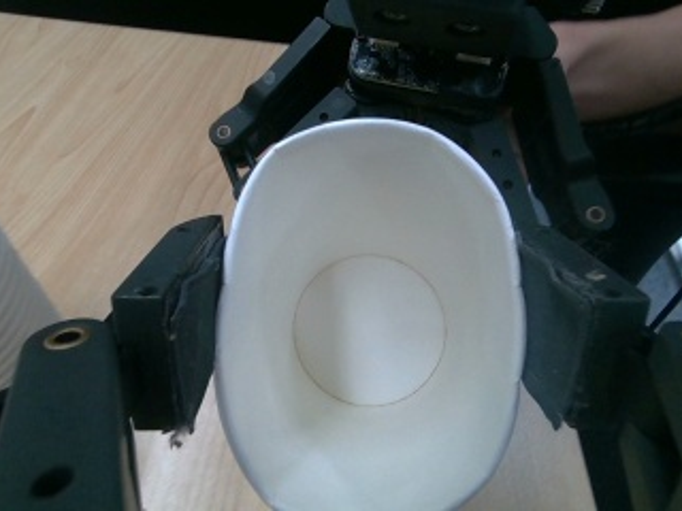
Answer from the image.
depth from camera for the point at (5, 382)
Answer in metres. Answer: 0.171
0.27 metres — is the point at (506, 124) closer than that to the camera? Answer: Yes.
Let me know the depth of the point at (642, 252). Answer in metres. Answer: 0.370
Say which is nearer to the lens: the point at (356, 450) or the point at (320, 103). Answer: point at (356, 450)
